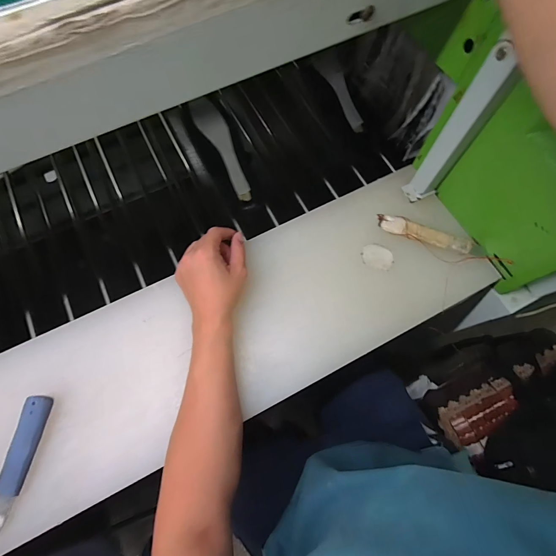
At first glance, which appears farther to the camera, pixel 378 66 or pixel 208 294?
pixel 378 66

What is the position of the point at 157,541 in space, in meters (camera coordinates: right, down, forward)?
(-0.123, 0.269, 0.322)

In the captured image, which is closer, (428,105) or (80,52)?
(80,52)

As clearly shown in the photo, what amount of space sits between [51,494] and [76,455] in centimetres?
4.8

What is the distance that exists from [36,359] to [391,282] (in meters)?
0.548

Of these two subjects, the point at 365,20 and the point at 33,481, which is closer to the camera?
the point at 365,20

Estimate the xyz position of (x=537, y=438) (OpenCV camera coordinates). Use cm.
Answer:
(46.7, 28.9, 57.0)

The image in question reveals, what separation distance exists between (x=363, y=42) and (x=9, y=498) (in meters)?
0.847

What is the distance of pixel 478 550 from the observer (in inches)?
7.56

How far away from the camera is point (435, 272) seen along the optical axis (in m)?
0.482

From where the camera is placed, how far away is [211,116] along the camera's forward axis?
0.563 m

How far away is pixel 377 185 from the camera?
1.742ft

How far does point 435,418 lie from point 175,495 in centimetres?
53.7

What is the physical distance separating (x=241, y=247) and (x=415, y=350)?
66.5 cm

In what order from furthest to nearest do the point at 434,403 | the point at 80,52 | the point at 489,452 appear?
the point at 434,403
the point at 489,452
the point at 80,52

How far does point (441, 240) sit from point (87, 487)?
0.601 meters

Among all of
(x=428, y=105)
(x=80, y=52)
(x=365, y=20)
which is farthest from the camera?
(x=428, y=105)

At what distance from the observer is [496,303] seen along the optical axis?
1.680ft

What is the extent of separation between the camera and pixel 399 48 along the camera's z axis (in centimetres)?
49.5

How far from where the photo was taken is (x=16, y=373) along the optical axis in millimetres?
463

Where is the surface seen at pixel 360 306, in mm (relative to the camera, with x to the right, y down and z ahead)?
(124, 42, 473)

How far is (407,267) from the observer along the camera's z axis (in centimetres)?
48.6

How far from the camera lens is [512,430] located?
1.944 feet
